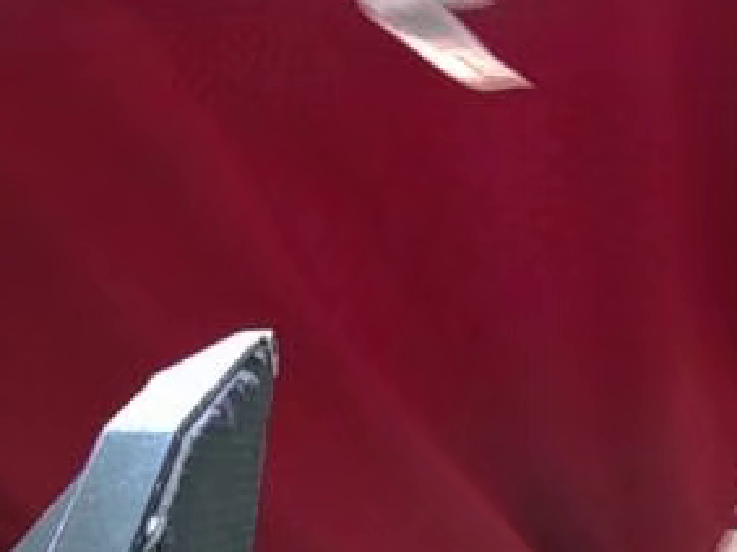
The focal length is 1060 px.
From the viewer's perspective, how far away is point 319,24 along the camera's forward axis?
0.30 m

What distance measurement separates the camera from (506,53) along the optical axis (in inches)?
13.09

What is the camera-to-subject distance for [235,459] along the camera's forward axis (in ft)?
0.33

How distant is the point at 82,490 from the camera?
0.09 meters

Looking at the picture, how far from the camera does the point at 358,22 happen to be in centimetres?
30.4
